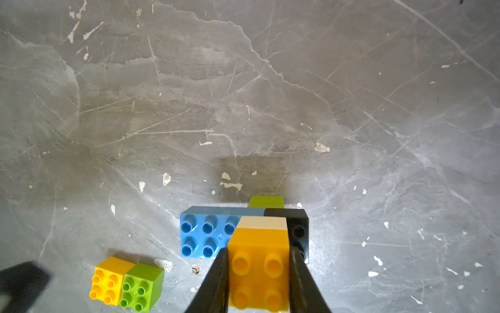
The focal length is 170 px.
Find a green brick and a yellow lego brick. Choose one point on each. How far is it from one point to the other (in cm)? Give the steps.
Green brick: pixel (143, 279), depth ≈ 16.5 cm
Yellow lego brick: pixel (110, 271), depth ≈ 16.6 cm
Difference across the image ≈ 3.3 cm
Depth difference = 16.6 - 16.5 = 0.1 cm
Total distance = √(difference across the image² + depth difference²) = √(3.3² + 0.1²) = 3.3 cm
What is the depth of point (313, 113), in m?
0.16
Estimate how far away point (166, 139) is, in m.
0.17
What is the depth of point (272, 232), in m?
0.09
